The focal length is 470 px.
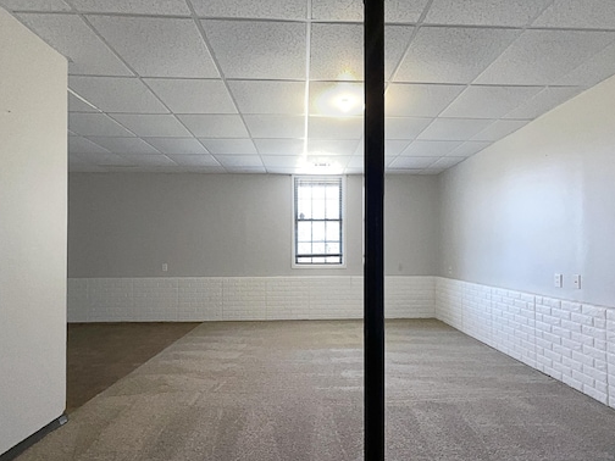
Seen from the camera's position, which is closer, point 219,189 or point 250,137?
point 250,137

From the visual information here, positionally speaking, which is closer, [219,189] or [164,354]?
[164,354]

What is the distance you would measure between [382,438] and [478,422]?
1068mm

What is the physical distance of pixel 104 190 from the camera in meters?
8.13

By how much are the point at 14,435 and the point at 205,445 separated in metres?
1.08

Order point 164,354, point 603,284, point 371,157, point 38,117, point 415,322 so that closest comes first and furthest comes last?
point 371,157
point 38,117
point 603,284
point 164,354
point 415,322

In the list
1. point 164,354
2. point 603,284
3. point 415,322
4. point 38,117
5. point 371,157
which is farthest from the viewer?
point 415,322

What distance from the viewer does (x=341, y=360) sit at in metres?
5.07

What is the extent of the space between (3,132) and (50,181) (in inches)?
20.2

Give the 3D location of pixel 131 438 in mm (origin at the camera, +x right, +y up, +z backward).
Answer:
(-1124, -1330, -2979)

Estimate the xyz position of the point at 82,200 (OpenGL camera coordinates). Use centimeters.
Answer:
(-381, 50, -812)

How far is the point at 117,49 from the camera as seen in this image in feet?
10.7

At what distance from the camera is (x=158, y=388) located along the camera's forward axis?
4062mm

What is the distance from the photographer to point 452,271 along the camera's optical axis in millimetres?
7430

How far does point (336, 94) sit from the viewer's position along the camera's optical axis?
4108 millimetres

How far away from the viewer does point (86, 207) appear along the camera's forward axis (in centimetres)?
812

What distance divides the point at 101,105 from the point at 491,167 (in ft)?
14.8

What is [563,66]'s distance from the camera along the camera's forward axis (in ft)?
11.3

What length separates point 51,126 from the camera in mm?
3179

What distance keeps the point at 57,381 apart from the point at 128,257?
5.14 metres

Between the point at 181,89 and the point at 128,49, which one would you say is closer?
the point at 128,49

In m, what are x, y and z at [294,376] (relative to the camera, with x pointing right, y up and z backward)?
(-0.12, -1.39, -4.41)
